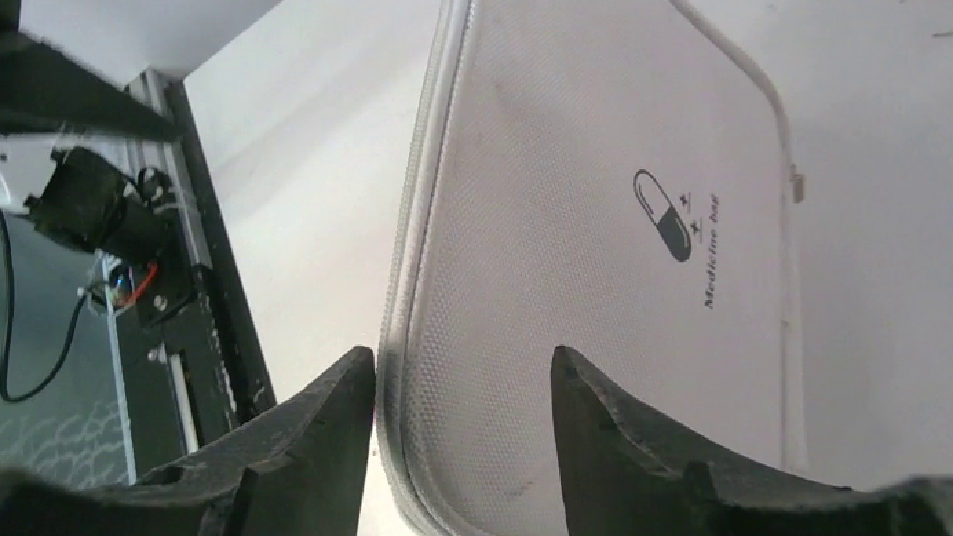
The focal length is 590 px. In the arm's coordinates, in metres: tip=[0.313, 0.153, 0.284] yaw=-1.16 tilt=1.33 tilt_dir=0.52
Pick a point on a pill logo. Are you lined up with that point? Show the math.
Pill logo: at (652, 197)
Going straight down, the gripper lands at: (462, 359)
Offset right in the picture: about 0.046 m
Offset up in the picture: about 0.084 m
Picture right, in the arm's axes = (cos(yaw), sin(yaw)) = (cos(-1.16), sin(-1.16)) = (0.399, -0.917)
Picture up, in the arm's axes = (-sin(yaw), cos(yaw)) = (0.917, 0.399)
Move = offset right * picture right + offset up * picture up = 0.046 * (0.399, -0.917) + 0.084 * (0.917, 0.399) = (0.095, -0.009) m
Goal = tip + move = (0.313, 0.153) + (0.095, -0.009) = (0.408, 0.144) m
Distance to move = sqrt(0.095^2 + (-0.009)^2) = 0.095 m
Lined up (within 0.02 m)? 0.095 >= 0.02, so no
